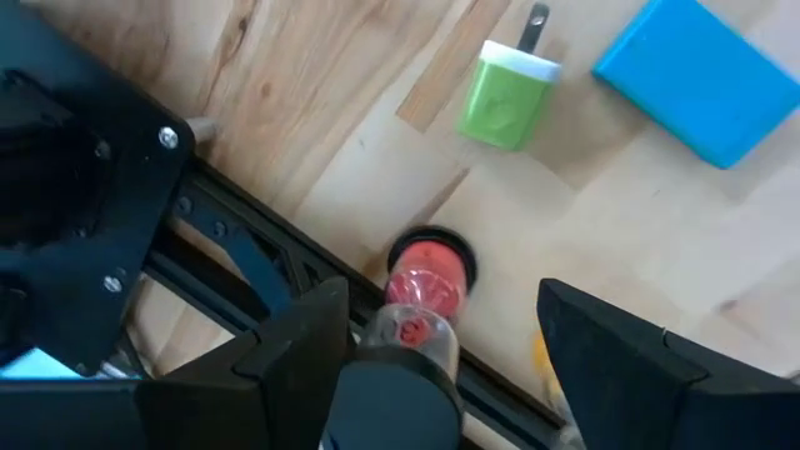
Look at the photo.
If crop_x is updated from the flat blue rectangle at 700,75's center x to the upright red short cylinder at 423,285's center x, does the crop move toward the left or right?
Left.
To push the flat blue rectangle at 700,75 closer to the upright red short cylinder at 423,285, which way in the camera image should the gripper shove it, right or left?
Left.
